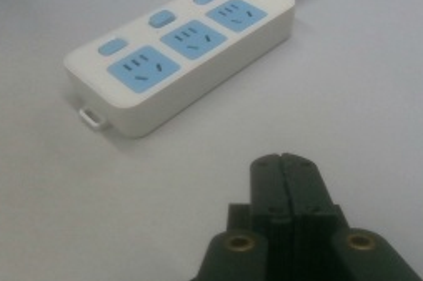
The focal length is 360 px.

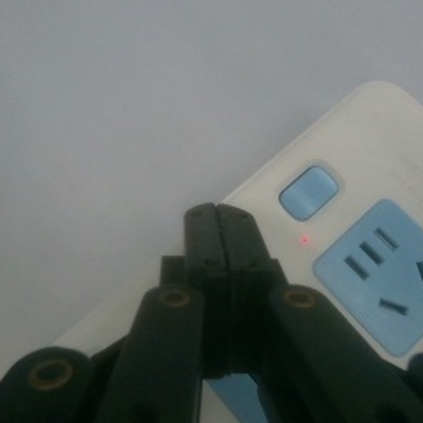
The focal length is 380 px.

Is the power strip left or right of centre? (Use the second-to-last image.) left
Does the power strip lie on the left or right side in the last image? right
